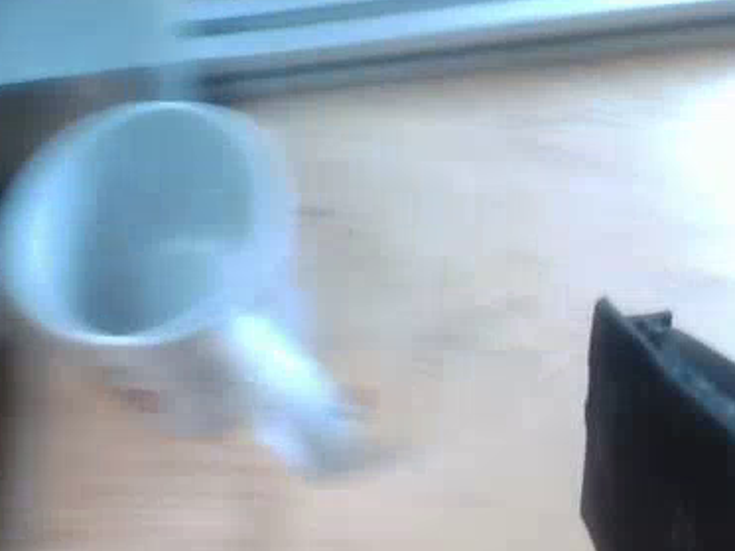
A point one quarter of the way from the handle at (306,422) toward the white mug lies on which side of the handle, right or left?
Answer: left
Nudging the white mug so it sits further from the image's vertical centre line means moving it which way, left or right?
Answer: left
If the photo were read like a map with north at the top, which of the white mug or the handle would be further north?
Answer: the white mug
